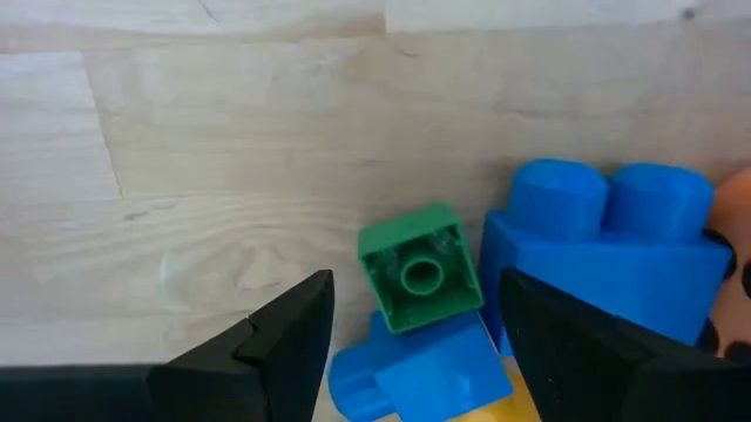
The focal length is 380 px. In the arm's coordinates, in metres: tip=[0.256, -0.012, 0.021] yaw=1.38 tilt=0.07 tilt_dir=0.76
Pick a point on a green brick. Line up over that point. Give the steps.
Green brick: pixel (419, 269)
Where the gripper would land: (413, 280)
Offset right in the image ≈ 0.003 m
Offset up in the image ≈ 0.001 m
Image right, in the arm's axes = (cos(yaw), sin(yaw)) = (cos(1.38), sin(1.38)) = (0.190, 0.982)
Image up, in the arm's axes = (-sin(yaw), cos(yaw)) = (-0.982, 0.190)
Move = offset right × image right + offset up × image up = 0.003 × (0.190, 0.982) + 0.001 × (-0.982, 0.190) = (0.000, 0.003) m
Goal = tip + move = (0.256, -0.012) + (0.000, 0.003) = (0.256, -0.009) m
Length of the move = √(0.000² + 0.003²) = 0.003 m
Lined up to begin with (within 0.02 m)? 0.003 < 0.02, so yes
